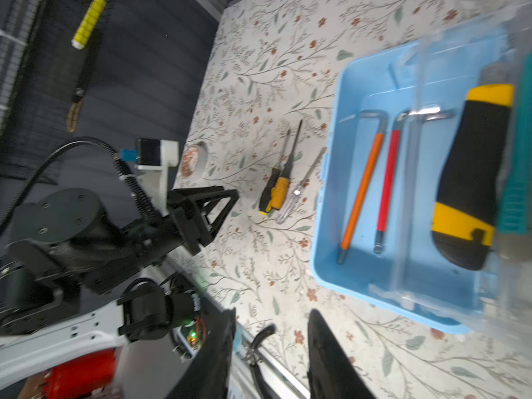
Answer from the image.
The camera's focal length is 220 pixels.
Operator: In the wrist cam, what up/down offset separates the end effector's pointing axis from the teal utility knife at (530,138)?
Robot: 48 millimeters up in the wrist view.
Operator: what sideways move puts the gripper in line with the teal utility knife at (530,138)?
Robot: From here, 195 millimeters to the right.
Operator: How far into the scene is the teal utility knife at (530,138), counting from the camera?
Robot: I'd estimate 166 millimeters.
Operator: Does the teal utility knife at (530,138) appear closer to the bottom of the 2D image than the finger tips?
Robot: No.
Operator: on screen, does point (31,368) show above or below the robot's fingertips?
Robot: In the image, point (31,368) is below the robot's fingertips.
